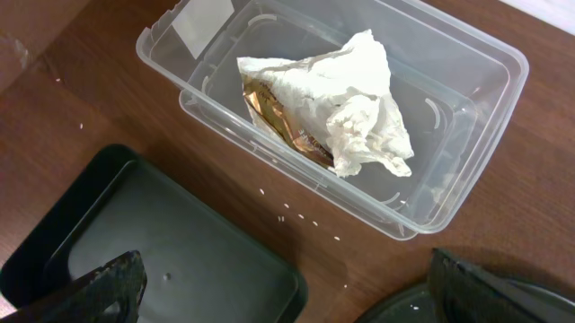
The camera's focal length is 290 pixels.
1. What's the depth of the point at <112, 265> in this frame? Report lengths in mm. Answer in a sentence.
The distance between the lens and the point at <112, 265> is 80 mm.
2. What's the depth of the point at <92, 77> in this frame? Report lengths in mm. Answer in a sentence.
The distance between the lens and the point at <92, 77> is 389 mm.
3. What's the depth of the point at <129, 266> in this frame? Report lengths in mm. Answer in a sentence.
The distance between the lens and the point at <129, 266> is 86 mm.
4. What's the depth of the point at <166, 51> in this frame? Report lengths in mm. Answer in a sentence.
The distance between the lens and the point at <166, 51> is 305 mm.
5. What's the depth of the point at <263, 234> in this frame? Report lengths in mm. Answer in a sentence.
The distance between the lens and the point at <263, 234> is 330 mm.
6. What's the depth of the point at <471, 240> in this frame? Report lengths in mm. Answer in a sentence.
The distance between the lens and the point at <471, 240> is 319 mm.
